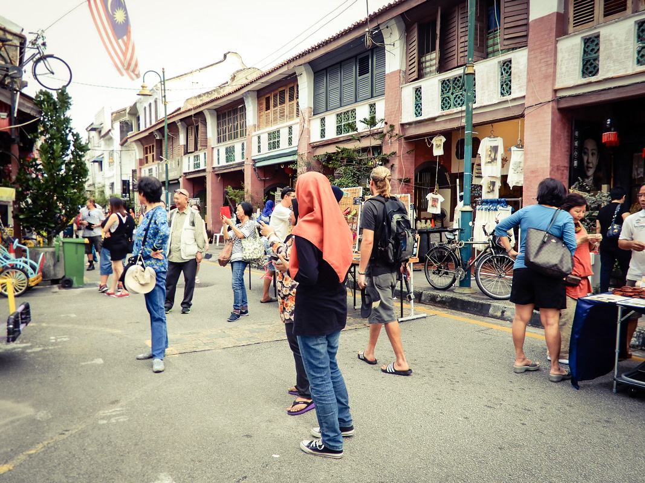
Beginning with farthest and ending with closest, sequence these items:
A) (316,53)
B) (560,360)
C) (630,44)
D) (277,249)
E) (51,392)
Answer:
(316,53) → (630,44) → (560,360) → (51,392) → (277,249)

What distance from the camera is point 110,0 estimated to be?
9695mm

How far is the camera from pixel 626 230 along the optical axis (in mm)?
5277

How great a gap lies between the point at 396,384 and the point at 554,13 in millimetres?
8388

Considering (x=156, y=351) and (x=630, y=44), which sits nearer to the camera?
(x=156, y=351)

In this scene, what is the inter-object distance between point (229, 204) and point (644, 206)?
21.1m

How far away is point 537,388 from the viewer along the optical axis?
13.9ft

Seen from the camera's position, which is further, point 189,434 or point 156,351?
point 156,351

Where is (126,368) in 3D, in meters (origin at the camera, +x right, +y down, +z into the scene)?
(-1.95, 1.26, 4.79)

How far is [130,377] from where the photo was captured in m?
4.53

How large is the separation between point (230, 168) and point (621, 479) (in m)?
21.8

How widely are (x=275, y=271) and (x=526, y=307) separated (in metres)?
4.04

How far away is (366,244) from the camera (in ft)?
14.6

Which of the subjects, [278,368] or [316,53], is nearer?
[278,368]

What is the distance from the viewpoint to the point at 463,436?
3.29m

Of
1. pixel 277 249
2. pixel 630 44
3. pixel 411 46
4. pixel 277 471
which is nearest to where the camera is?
pixel 277 471

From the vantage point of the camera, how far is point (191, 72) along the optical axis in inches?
1256

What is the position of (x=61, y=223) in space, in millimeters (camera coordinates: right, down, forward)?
(-5903, -403, 10891)

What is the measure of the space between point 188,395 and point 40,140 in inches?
398

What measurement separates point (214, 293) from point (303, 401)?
237 inches

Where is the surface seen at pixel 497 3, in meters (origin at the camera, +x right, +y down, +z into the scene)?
(3.88, -5.29, 10.71)

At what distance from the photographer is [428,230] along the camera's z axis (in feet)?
33.7

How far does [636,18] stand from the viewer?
8.14 meters
